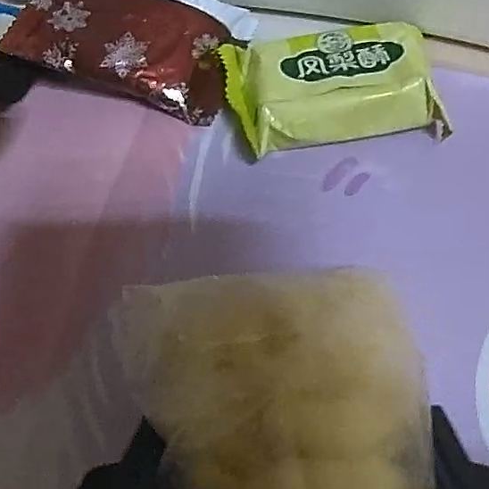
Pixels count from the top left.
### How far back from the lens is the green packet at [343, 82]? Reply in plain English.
Looking through the camera, the green packet at [343, 82] is about 0.154 metres away.

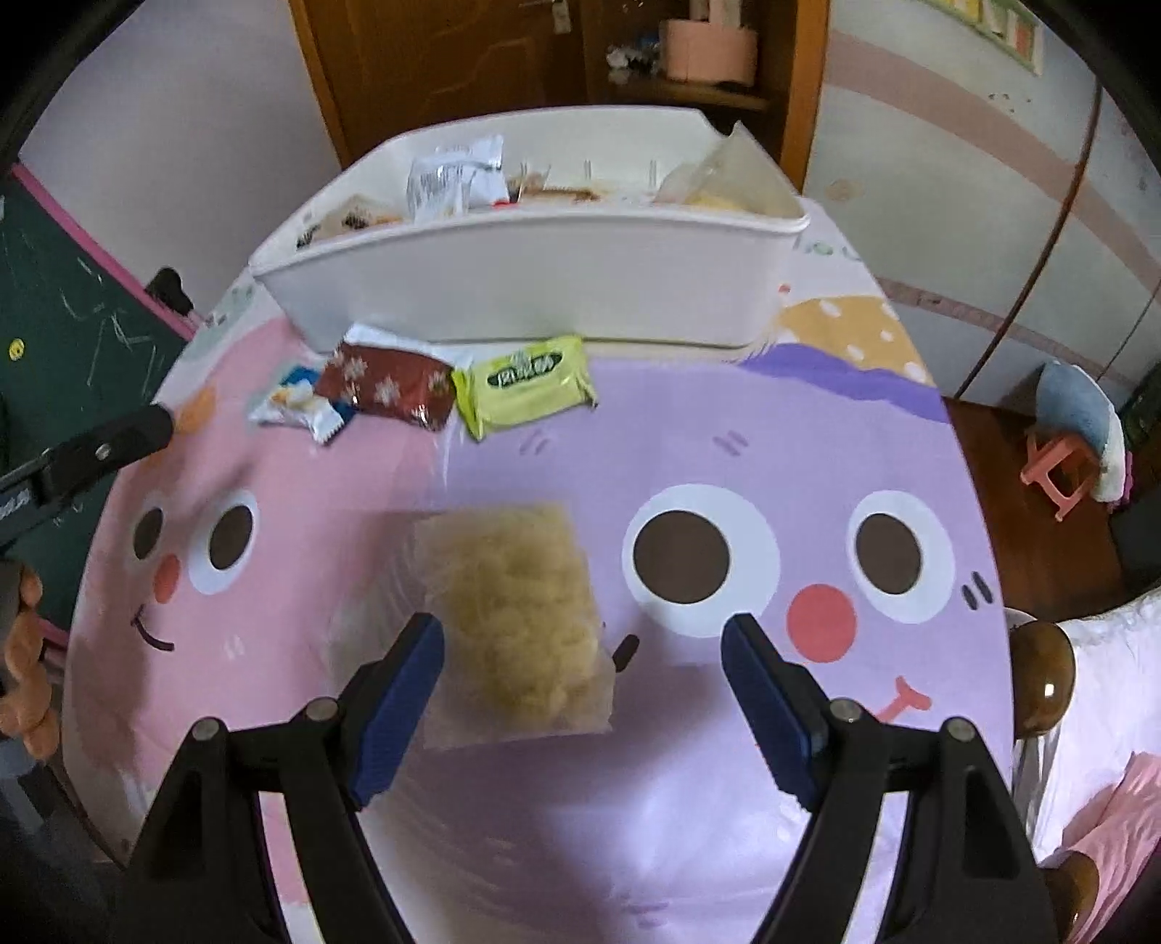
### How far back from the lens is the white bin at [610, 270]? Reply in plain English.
Looking through the camera, the white bin at [610, 270] is about 0.189 metres away.

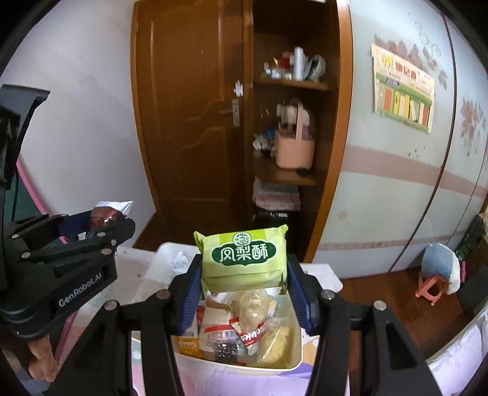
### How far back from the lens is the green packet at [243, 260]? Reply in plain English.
Looking through the camera, the green packet at [243, 260] is about 0.106 metres away.

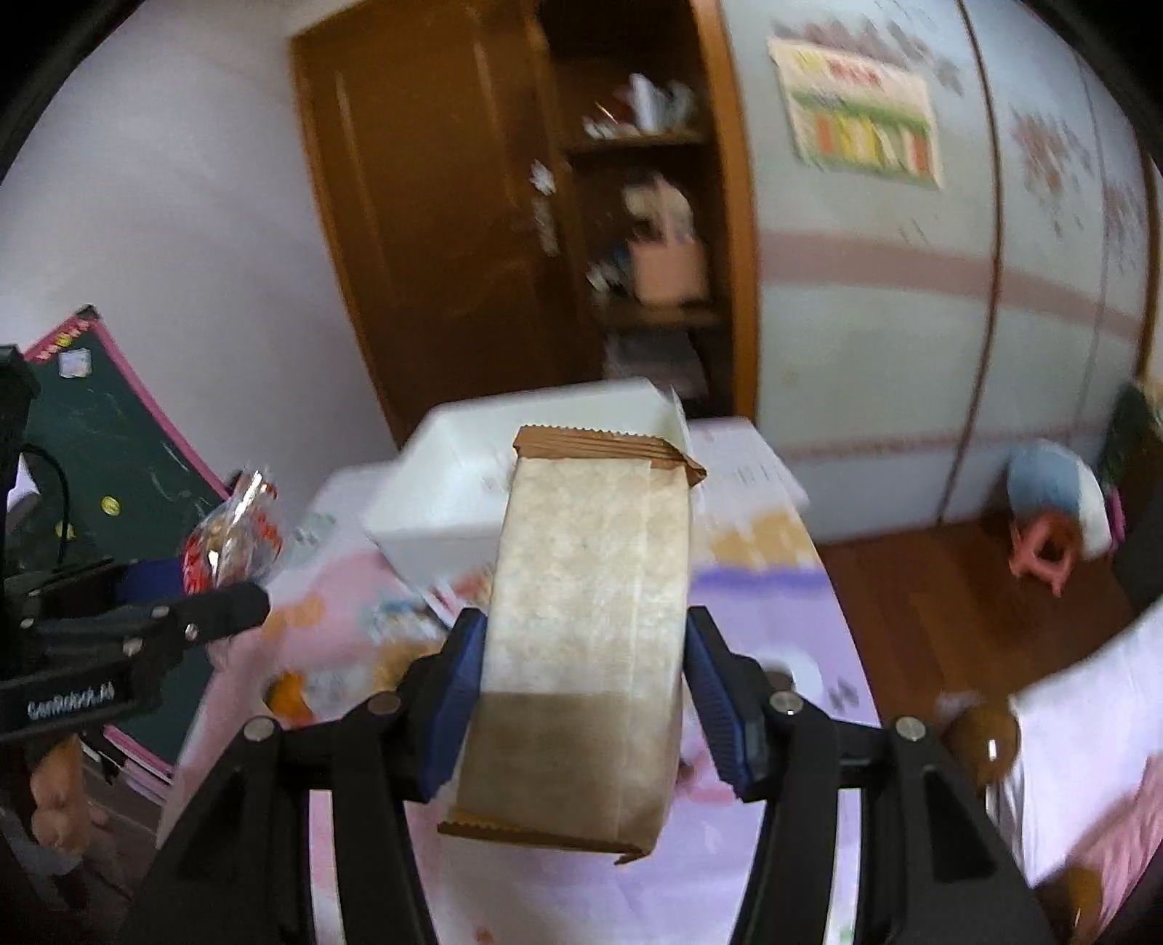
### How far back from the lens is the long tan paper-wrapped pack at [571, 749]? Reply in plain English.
Looking through the camera, the long tan paper-wrapped pack at [571, 749] is about 0.096 metres away.

